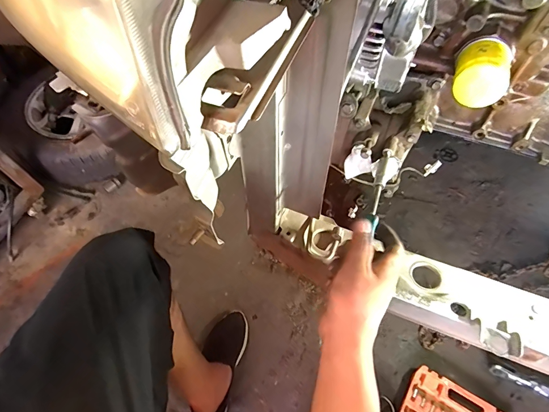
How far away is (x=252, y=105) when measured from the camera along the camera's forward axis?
0.738 ft

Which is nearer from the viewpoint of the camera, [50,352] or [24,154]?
[50,352]

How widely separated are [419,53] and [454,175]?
84.0 cm

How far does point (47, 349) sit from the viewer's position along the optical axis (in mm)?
467

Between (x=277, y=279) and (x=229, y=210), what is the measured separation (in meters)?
0.289

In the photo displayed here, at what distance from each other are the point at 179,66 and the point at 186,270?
3.068ft

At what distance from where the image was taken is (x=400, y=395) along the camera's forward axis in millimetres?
845

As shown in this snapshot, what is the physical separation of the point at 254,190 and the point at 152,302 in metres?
0.266

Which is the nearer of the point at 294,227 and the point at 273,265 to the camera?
the point at 294,227

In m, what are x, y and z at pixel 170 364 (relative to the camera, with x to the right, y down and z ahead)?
(-0.190, 0.288, 0.618)

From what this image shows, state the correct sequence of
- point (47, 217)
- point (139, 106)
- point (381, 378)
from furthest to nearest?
1. point (47, 217)
2. point (381, 378)
3. point (139, 106)

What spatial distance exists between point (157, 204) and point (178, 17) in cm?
108.5

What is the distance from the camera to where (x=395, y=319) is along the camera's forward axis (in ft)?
3.022

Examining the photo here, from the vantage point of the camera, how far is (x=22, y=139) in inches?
44.82

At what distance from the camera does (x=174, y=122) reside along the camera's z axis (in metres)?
0.199

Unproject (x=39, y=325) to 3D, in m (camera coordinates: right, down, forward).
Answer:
(-0.339, 0.172, 0.489)

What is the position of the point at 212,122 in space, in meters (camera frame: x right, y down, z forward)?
(-0.040, -0.053, 0.216)

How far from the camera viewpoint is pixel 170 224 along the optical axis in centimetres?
119.8

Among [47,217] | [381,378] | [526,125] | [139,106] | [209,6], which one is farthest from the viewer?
[47,217]

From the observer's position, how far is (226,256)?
1069 millimetres

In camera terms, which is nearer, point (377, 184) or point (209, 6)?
point (209, 6)

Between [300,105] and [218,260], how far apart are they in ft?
2.547

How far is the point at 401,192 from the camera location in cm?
117.7
